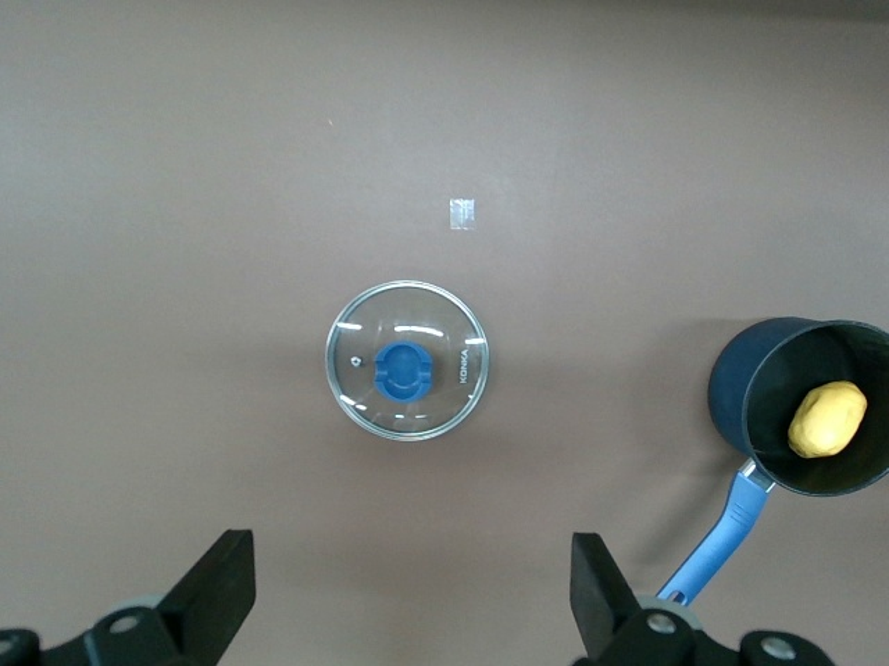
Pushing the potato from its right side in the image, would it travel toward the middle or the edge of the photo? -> The middle.
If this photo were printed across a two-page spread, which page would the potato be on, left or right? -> Right.
